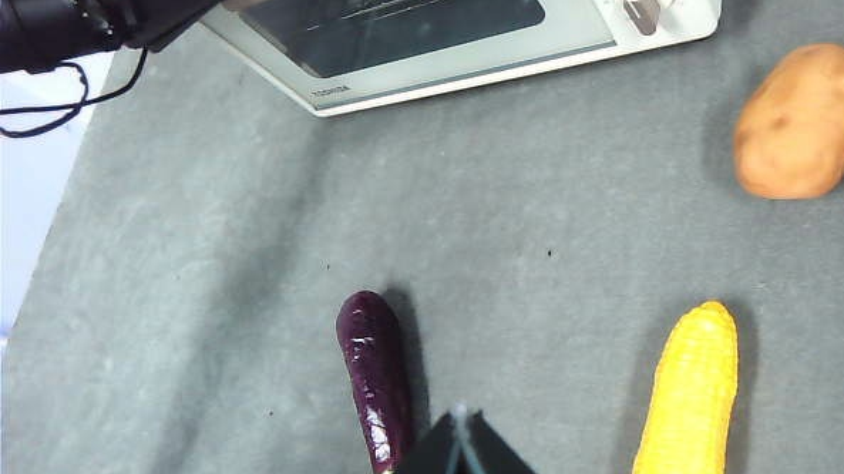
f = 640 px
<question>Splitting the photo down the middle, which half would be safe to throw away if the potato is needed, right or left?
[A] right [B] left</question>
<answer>B</answer>
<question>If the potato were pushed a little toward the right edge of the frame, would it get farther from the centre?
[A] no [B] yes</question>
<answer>B</answer>
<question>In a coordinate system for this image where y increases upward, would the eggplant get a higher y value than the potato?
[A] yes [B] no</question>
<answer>B</answer>
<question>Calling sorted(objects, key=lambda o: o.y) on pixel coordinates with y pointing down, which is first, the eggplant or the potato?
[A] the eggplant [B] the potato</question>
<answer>B</answer>
